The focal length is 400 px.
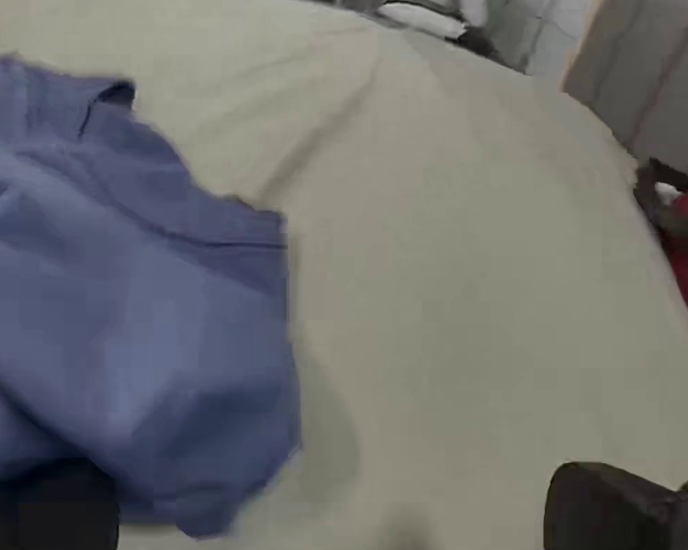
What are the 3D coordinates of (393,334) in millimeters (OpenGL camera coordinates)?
(23, -27, -179)

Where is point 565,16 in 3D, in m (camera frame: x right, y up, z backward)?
(1.557, 1.806, -2.126)

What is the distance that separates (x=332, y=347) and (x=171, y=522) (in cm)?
9.4

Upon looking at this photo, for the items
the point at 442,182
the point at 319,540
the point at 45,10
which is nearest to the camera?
the point at 319,540

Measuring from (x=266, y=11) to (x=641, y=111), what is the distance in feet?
2.157

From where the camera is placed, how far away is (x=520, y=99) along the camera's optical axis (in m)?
0.561

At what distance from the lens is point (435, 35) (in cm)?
185.1

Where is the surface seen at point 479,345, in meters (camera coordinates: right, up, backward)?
(0.068, -0.035, -0.189)

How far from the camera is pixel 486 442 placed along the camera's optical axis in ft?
0.503

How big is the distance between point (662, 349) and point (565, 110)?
55.5cm

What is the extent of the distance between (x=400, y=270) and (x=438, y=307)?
0.029m

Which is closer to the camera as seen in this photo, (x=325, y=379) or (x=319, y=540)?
(x=319, y=540)

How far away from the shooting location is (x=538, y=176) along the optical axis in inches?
14.06

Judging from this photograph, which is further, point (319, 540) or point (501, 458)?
point (501, 458)

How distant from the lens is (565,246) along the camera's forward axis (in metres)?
0.283

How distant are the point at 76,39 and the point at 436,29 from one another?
1.998 meters

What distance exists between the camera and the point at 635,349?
22.5 cm

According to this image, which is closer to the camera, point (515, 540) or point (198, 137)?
point (515, 540)

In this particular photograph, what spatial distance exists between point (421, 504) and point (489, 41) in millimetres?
2383

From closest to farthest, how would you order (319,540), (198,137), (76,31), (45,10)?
1. (319,540)
2. (198,137)
3. (76,31)
4. (45,10)

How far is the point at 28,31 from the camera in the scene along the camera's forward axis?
325mm

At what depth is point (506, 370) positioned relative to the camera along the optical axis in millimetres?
183

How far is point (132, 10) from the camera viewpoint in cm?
43.1
